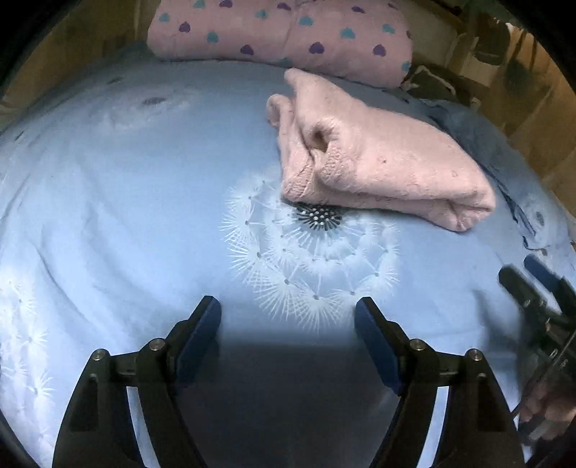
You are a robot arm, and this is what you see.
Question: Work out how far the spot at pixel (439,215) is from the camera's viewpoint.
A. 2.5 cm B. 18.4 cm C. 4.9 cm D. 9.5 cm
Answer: B

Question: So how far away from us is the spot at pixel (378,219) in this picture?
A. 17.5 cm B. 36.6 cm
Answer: A

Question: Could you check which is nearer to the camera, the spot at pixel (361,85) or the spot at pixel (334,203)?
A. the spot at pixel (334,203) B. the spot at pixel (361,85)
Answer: A

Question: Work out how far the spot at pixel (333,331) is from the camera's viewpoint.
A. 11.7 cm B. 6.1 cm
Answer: A

